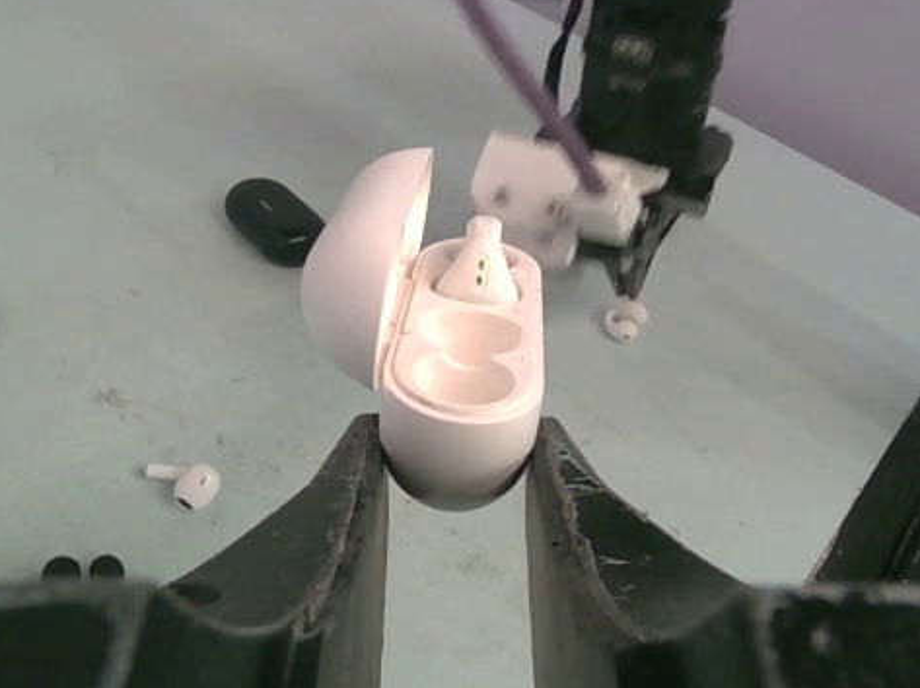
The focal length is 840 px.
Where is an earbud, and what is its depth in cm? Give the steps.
Location: (477, 282)
Endpoints: (476, 218), (476, 302)
Size in pixels = 302 - 218 = 84 px
Real size: about 1.5 cm
Distance = focal length * real size / size in pixels = 840 * 1.5 / 84 = 15.0 cm
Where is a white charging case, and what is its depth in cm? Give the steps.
Location: (442, 352)
Endpoints: (356, 181), (522, 469)
Size in pixels = sqrt((522 - 356)^2 + (469 - 181)^2) = 332 px
Real size: about 5.1 cm
Distance = focal length * real size / size in pixels = 840 * 5.1 / 332 = 12.9 cm
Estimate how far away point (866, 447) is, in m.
0.451
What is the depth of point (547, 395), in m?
0.423
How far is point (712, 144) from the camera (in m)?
0.373
